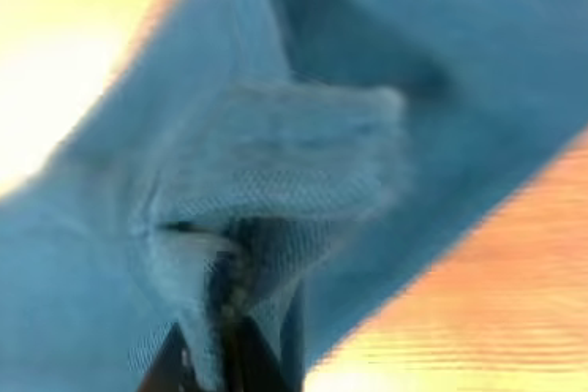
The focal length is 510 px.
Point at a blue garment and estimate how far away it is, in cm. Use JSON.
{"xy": [364, 79], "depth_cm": 18.8}
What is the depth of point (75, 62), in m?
0.26
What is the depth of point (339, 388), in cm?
19.8
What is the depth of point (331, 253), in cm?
19.0
